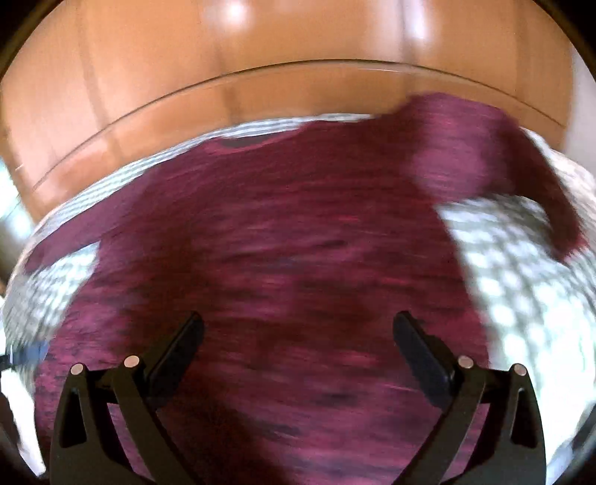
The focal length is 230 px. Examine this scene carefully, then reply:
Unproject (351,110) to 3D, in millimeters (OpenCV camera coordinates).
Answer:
(130, -327, 453)

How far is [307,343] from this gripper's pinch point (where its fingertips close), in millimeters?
29

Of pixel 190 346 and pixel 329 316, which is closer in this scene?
pixel 190 346

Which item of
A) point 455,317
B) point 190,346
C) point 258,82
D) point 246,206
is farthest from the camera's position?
point 258,82

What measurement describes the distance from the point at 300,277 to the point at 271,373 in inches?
2.99

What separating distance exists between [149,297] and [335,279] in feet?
0.54

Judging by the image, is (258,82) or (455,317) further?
(258,82)

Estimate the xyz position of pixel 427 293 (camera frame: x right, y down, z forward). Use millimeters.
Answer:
(100, 32, 151)

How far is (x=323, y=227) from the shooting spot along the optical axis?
20.7cm

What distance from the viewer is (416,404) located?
105 millimetres

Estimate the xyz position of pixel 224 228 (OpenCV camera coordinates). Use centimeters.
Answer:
(-7.1, -2.3, 22.2)

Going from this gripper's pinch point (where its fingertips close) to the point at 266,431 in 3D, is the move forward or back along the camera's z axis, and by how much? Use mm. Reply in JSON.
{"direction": "back", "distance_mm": 22}

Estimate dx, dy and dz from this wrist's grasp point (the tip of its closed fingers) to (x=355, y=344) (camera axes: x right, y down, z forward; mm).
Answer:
(38, 24, 8)

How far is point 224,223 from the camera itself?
22.6cm

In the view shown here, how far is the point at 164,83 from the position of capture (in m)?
0.38

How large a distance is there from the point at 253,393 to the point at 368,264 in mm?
126

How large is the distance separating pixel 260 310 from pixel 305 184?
151 mm

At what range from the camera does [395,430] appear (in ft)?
0.32

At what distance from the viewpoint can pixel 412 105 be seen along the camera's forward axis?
9.14 inches

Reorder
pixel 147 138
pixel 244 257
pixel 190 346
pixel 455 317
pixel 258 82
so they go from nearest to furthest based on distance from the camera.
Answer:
pixel 190 346 → pixel 455 317 → pixel 244 257 → pixel 258 82 → pixel 147 138

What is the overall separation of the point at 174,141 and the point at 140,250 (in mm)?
435

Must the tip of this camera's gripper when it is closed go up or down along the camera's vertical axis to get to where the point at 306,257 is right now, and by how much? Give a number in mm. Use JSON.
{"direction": "up", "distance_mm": 31}

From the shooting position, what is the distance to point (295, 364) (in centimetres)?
13.4

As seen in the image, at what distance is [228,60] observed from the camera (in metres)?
0.36

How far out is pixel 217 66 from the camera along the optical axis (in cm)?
36.8

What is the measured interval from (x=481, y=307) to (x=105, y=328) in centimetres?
34.0

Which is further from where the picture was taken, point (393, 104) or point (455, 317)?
point (393, 104)
